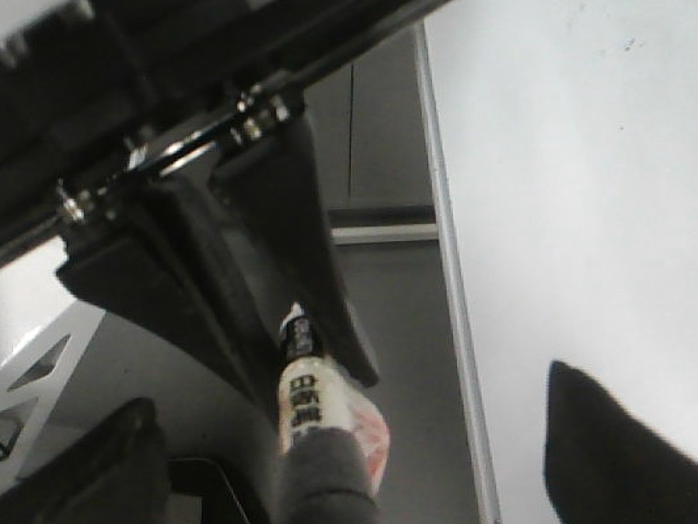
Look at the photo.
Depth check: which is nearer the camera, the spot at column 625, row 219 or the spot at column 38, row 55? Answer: the spot at column 38, row 55
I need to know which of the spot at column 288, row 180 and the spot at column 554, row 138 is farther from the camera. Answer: the spot at column 554, row 138
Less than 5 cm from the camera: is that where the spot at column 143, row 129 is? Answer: no
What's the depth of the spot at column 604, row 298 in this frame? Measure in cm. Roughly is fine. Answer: around 38 cm
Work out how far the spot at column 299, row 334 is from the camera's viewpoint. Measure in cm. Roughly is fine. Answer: around 17 cm
